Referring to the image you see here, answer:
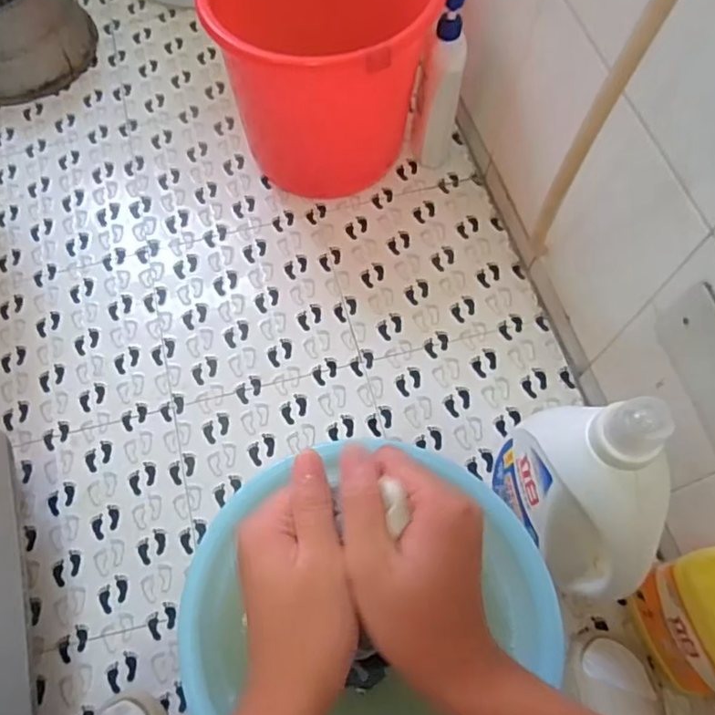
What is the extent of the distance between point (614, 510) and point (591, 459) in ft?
0.177

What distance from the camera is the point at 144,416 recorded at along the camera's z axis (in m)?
0.897

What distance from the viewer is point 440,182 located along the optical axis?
110.1 centimetres

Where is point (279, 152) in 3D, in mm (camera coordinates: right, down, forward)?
(-137, -347, 1034)

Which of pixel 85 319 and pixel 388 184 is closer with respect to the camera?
pixel 85 319

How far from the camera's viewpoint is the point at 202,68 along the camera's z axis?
121.9cm

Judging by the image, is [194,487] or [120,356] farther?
[120,356]

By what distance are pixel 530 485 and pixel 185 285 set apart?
63.4cm

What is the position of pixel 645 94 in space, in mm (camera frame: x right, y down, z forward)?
(294, -269, 665)

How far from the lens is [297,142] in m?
1.008

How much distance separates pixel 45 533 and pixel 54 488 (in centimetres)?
6.8

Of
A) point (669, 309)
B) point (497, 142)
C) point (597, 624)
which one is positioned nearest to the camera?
point (669, 309)

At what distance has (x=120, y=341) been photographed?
0.952 metres

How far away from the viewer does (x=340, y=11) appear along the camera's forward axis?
971 mm

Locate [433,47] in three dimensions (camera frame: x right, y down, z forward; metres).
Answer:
(0.110, -0.462, 0.941)

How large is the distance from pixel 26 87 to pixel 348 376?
0.891 metres

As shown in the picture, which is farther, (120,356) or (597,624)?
(120,356)

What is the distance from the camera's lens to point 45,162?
1114 millimetres

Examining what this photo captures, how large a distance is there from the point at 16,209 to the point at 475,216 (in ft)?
2.734

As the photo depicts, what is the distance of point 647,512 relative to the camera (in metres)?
0.585

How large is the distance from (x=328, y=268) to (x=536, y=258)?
338 mm

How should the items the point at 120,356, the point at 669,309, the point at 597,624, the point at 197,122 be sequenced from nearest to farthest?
the point at 669,309
the point at 597,624
the point at 120,356
the point at 197,122

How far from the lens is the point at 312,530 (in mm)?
301
